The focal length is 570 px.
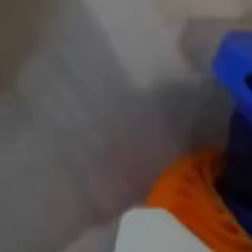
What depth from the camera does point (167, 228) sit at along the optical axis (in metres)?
0.15

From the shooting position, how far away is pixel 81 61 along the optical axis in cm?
16.1

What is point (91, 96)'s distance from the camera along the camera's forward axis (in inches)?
6.59

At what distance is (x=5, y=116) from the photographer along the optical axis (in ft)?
0.52

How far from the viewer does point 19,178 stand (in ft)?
0.55

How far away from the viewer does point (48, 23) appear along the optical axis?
15.4cm

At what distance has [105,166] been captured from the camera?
180 mm

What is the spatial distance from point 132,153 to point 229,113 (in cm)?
3.7

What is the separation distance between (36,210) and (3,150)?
0.075 ft

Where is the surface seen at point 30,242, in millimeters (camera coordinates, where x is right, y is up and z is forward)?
(-27, -34, 179)

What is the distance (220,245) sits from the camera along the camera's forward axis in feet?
0.48

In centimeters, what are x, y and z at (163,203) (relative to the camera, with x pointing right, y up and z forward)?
(1.1, -2.2, 16.6)

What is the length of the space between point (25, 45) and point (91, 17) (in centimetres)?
1.8

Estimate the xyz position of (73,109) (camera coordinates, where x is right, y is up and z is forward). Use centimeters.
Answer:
(-1.4, 0.5, 16.7)

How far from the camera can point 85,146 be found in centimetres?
17.3
